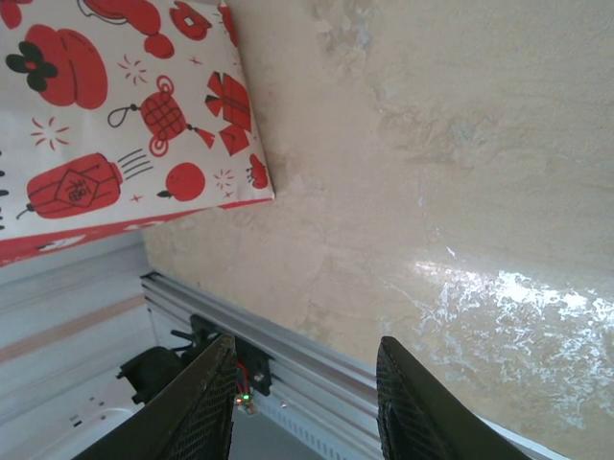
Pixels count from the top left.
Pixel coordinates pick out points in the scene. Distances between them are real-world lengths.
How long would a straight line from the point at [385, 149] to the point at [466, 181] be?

The distance is about 0.069 metres.

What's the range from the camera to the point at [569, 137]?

Somewhere near 0.213 metres.

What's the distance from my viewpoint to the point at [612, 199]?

I'd say 0.207 metres.

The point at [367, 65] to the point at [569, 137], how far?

Estimated: 0.147 metres.

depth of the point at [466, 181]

0.261 metres or so.

